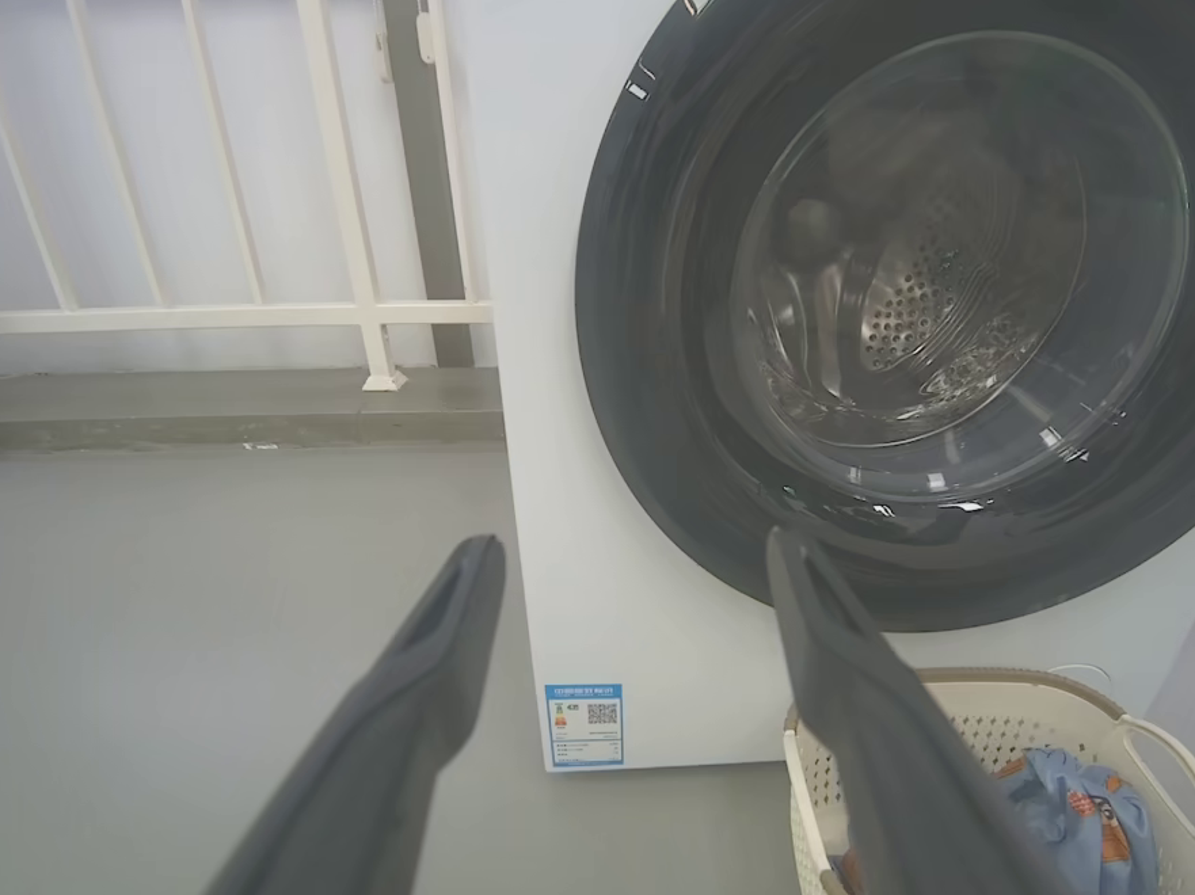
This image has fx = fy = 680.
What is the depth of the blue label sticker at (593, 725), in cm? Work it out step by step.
Actual size ≈ 6.3 cm
Endpoints: (547, 727), (622, 725)
Apparent size = sqrt((622 - 547)^2 + (727 - 725)^2) = 75 px
Distance = focal length * actual size / apparent size = 680 * 6.3 / 75 = 57.1 cm
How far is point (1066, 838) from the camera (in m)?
0.46
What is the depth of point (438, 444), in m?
1.17
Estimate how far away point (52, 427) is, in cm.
112.8
